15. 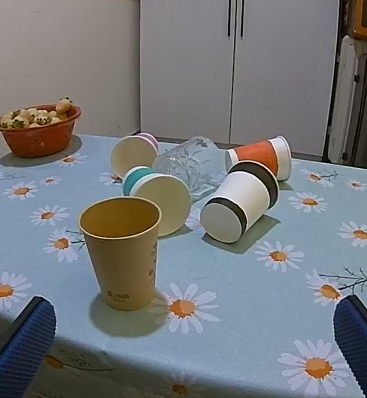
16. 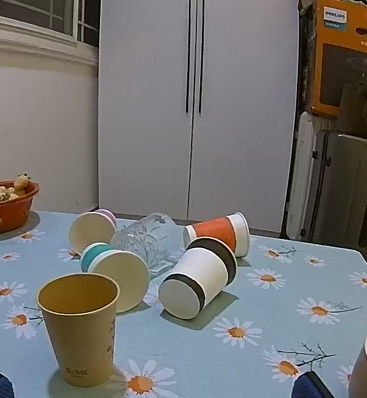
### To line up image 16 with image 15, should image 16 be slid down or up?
up

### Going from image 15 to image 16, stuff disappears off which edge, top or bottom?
bottom

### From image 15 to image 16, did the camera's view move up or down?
up

